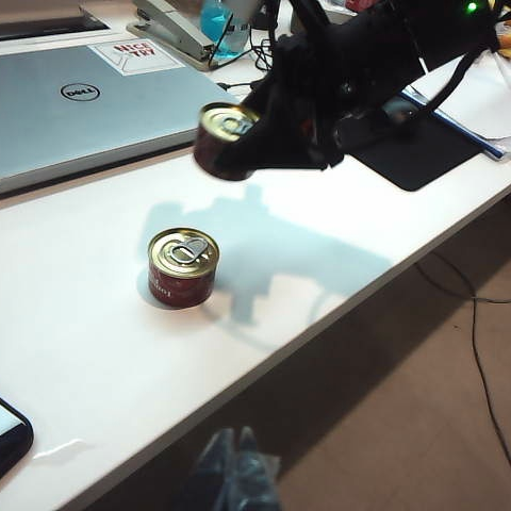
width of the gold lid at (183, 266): 5.3cm.
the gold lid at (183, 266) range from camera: 36.1cm.
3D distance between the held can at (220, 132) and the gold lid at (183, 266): 10.2cm.
